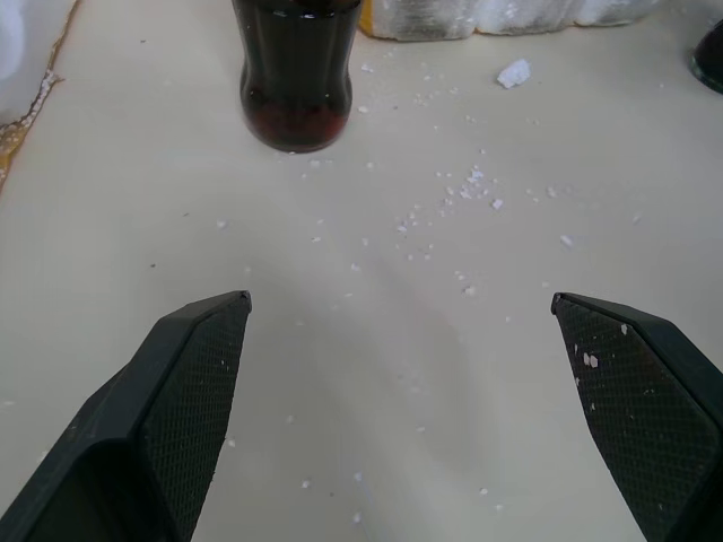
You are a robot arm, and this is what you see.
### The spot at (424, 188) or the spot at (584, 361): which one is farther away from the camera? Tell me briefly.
The spot at (424, 188) is the more distant one.

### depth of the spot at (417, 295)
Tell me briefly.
I'd say 7.6 in.

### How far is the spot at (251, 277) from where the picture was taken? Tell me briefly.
Somewhere near 7.3 in.

